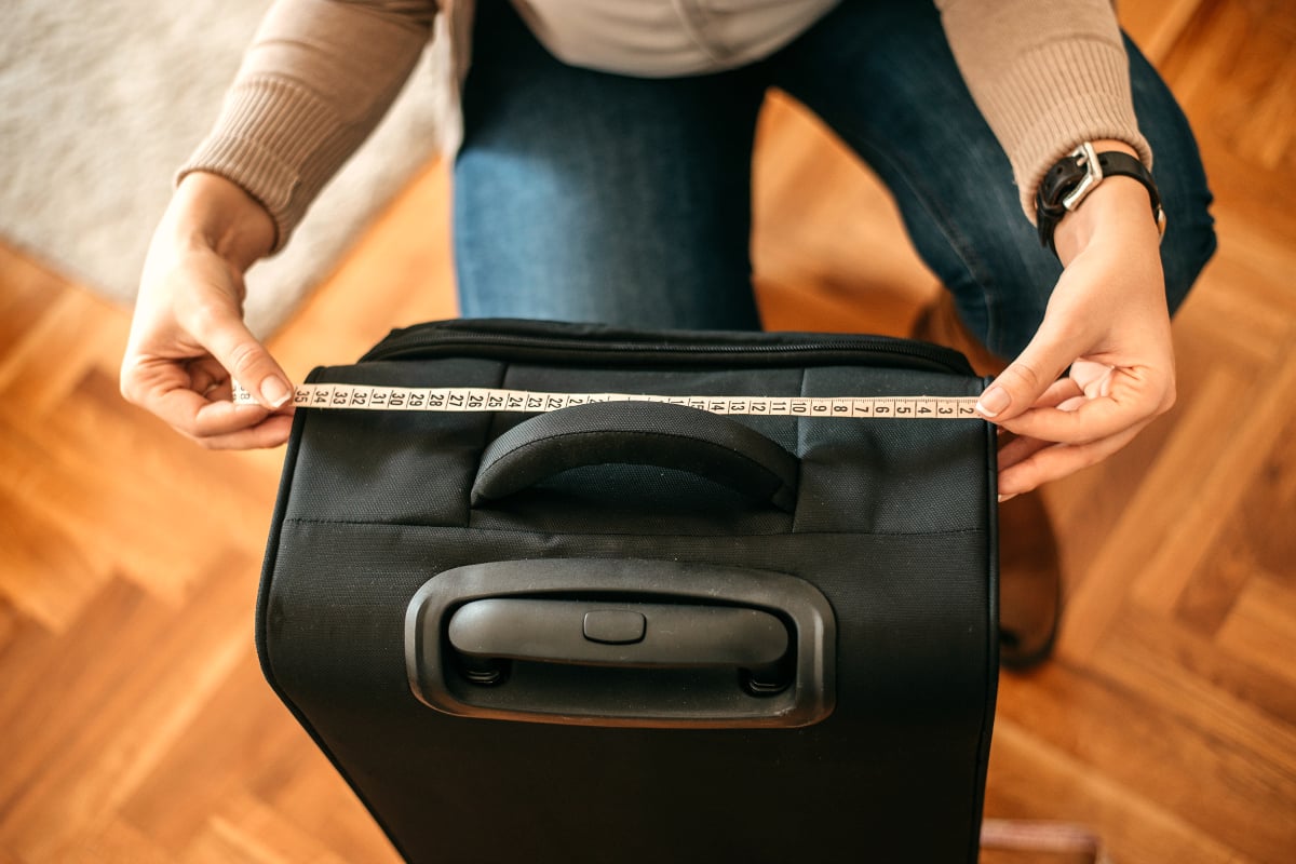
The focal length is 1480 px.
- I'd like the real length of the brown shoe located at 1013,524, please. Use cm.
= 27.0
- Which one is deeper in the image, the wristwatch or the brown shoe located at 1013,524?
= brown shoe
- Let me check the distance from the brown shoe located at 1013,524 to the sweater cuff located at 1064,106. Use cm.
= 37.9
- Not the length, the width: how wide is the sweater cuff located at 1064,106 in cm?
= 7.9
- In this picture, how far from the camera is the measuring tape in cm?
= 68.9
